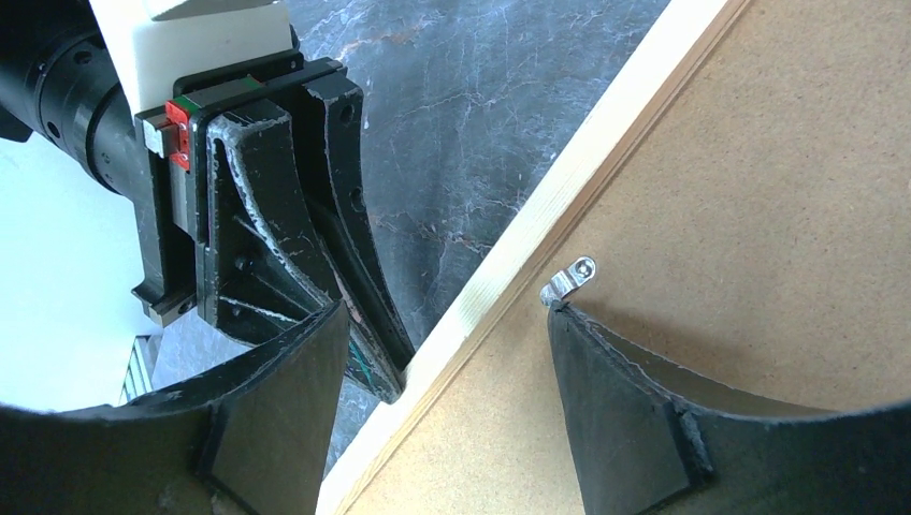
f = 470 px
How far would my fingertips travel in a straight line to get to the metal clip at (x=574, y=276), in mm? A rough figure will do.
43 millimeters.
